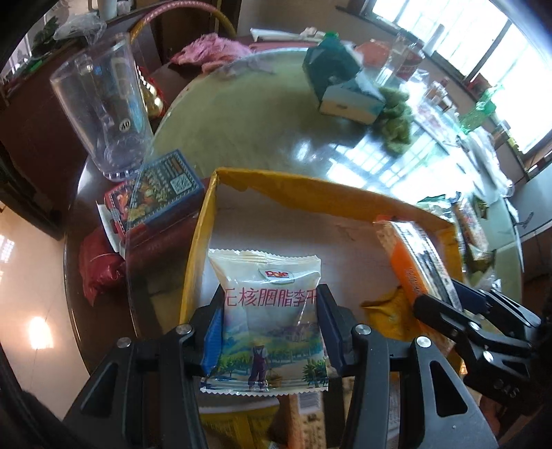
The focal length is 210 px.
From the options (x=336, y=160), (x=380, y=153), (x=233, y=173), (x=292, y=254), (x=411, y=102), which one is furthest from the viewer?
(x=411, y=102)

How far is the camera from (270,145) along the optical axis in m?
0.206

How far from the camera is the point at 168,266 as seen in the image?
6.09 inches

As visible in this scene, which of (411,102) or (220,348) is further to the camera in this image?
(411,102)

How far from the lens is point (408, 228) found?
150 millimetres

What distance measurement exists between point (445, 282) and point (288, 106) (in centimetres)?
25.7

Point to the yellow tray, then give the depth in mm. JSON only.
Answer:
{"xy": [195, 256], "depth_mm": 105}

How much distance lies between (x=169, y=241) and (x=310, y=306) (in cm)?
12.0

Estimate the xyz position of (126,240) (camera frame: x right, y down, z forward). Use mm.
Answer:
(-120, 6, 144)

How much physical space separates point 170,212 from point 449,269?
0.264m

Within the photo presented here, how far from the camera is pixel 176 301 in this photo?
15.0 cm

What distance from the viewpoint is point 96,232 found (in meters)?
0.149

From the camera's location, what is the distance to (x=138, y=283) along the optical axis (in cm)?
13.9

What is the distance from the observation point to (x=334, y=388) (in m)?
0.107

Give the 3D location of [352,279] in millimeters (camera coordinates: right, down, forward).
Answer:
(61, 36, 156)

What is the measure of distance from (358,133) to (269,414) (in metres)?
0.306

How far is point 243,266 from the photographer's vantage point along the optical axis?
106 mm

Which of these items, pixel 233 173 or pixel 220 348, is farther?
pixel 233 173
